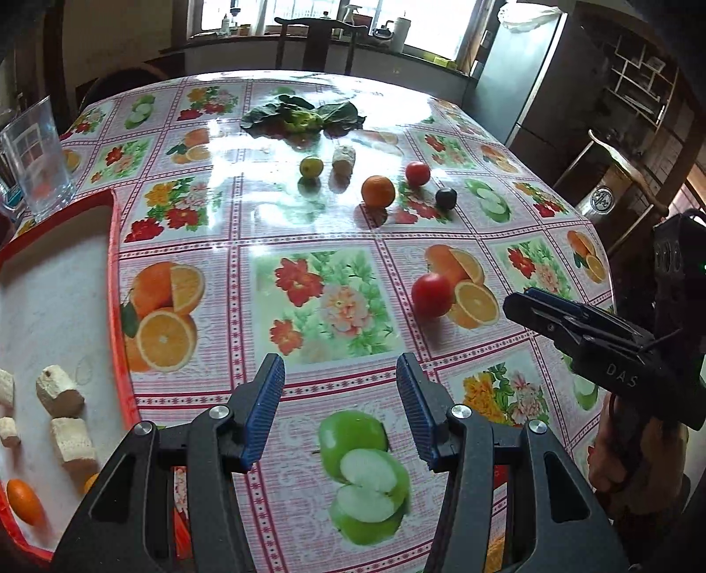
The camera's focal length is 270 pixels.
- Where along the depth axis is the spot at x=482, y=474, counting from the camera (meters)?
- 0.048 meters
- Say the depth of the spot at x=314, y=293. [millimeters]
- 195 millimeters
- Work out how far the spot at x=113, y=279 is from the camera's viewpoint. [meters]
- 0.141 meters
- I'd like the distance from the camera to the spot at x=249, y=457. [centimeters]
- 6.5 centimeters
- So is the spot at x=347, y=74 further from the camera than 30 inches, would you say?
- yes
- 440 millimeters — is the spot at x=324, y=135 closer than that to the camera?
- yes
